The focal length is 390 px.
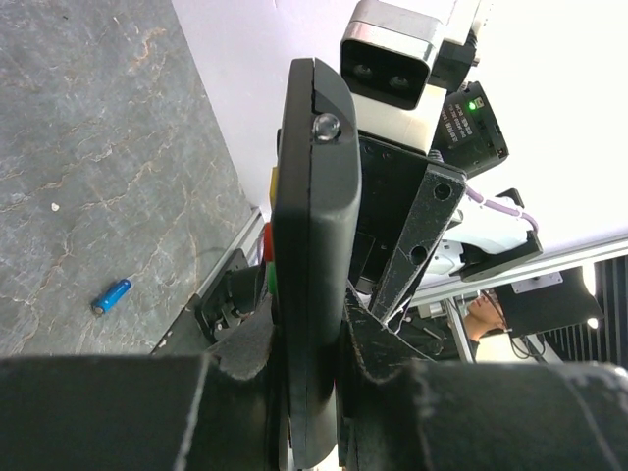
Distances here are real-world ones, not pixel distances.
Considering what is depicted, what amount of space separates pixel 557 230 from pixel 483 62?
381 millimetres

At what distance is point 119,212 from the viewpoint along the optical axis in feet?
1.187

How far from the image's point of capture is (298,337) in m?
0.076

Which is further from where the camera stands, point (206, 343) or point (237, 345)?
point (206, 343)

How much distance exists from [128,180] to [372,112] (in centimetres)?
29.6

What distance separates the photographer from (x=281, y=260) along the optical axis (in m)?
0.064

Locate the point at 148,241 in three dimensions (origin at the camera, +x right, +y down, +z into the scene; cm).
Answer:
(-17.7, 0.6, 39.6)

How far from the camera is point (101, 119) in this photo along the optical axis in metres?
0.373

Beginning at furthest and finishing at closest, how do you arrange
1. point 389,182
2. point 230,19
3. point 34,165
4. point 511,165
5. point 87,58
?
point 511,165, point 230,19, point 87,58, point 34,165, point 389,182

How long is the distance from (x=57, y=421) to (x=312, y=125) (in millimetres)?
54

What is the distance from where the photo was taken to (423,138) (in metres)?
0.201

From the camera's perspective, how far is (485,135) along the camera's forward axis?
0.250m

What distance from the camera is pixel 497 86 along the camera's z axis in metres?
0.704

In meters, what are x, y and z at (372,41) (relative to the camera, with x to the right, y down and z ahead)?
(0.022, -0.083, 0.164)

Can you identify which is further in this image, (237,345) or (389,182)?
(389,182)

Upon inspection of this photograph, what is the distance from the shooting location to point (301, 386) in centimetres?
8.7

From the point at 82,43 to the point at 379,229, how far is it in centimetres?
36.8

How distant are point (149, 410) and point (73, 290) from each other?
1.009 feet

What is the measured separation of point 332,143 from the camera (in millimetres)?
65

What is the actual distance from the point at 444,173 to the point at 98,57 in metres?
0.391

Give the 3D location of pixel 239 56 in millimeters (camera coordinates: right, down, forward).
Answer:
(-147, -330, 702)

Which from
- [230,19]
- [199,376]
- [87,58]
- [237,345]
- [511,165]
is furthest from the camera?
[511,165]

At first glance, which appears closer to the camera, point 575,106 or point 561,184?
point 575,106
